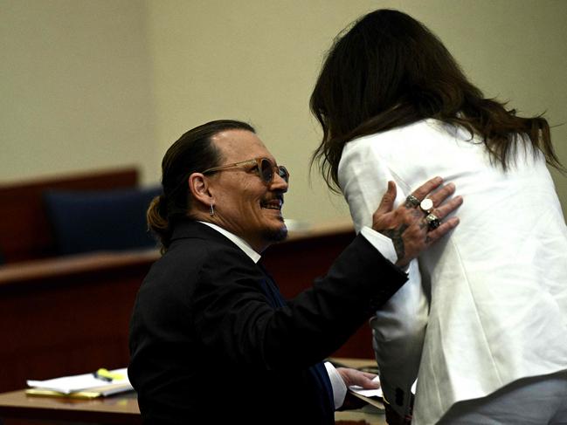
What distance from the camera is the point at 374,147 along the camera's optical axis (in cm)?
389

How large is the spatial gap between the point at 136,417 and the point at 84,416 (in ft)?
0.97

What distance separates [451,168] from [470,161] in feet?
0.14

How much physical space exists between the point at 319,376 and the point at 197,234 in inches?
15.6

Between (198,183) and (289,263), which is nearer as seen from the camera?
(198,183)

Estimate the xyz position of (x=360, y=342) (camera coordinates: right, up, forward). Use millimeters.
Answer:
(327, -554, 8687)

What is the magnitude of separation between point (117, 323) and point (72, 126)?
754 centimetres

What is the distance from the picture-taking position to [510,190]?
3873mm

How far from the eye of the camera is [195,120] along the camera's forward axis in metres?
15.7

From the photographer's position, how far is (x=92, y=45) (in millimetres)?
15859

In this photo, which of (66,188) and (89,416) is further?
(66,188)

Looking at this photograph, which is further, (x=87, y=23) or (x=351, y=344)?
(x=87, y=23)

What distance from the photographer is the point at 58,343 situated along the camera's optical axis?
7949 mm

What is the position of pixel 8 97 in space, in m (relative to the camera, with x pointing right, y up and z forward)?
(-2.02, 0.85, 14.99)

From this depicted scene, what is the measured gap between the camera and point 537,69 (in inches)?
300

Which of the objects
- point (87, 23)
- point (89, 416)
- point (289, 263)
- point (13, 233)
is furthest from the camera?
point (87, 23)

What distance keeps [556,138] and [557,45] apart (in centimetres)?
34

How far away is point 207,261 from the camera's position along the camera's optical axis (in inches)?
152

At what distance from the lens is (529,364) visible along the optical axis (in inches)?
142

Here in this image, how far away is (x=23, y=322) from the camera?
7902mm

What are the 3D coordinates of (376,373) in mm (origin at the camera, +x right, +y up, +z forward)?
(241, -420, 5309)

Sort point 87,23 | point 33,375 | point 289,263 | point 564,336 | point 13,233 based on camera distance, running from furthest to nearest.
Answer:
point 87,23 > point 13,233 > point 289,263 > point 33,375 > point 564,336

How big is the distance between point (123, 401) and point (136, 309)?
47.2 inches
